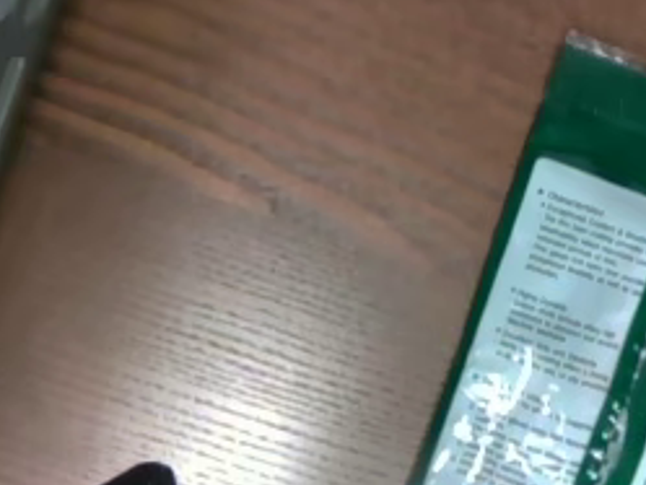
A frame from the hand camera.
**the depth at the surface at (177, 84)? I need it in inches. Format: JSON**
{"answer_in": 12}

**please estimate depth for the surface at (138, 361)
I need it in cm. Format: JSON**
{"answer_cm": 32}

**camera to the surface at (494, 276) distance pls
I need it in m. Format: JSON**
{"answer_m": 0.29}

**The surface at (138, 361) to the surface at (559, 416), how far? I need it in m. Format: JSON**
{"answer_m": 0.15}

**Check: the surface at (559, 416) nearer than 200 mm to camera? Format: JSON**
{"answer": false}

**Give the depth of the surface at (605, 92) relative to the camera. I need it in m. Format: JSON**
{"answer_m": 0.28}

